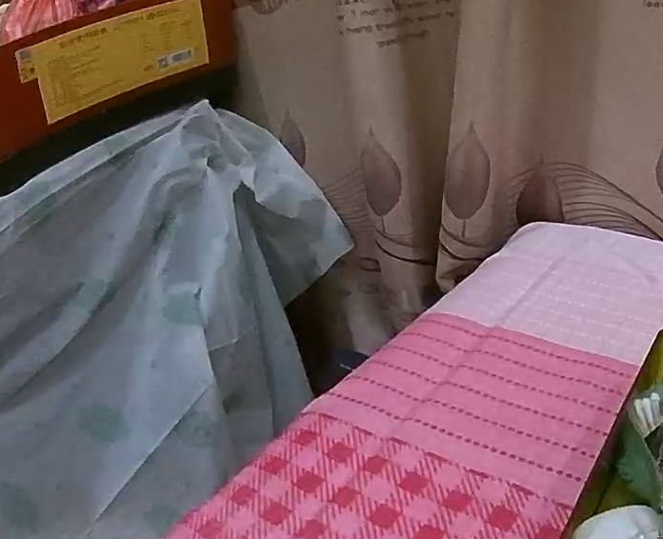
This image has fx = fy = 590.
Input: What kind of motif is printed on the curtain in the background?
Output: Dark leaf shapes with curving lines
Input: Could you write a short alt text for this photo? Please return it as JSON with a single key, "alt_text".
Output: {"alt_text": "A surface covered in pink patterned cloth beside a pale translucent sheet, with a beige curtain behind"}
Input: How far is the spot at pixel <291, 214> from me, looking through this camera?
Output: 31.3in
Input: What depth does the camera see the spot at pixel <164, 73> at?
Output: 27.4in
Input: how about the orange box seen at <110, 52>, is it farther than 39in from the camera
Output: No
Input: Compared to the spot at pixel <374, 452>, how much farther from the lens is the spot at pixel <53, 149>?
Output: 12.0in
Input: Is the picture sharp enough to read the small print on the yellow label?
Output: No, the image is too soft and grainy for the label's small print to be legible.
